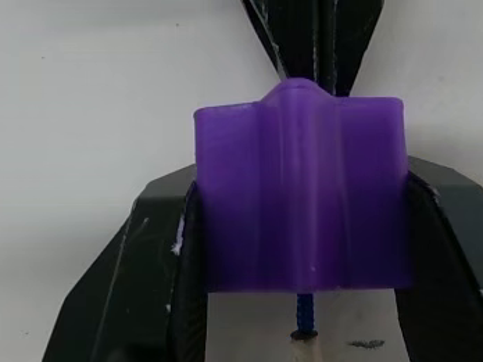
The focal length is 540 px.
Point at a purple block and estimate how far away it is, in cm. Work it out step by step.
Pixel: (301, 189)
Edges: (297, 77), (310, 293)
Span in pixels = √((310 − 297)² + (293 − 77)²) = 216 px
Real span ≈ 3.0 cm
Distance = focal length × real span / span in pixels = 540 × 3.0 / 216 = 7.5 cm
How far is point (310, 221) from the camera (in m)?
0.075
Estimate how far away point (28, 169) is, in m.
0.104
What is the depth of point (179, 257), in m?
0.067
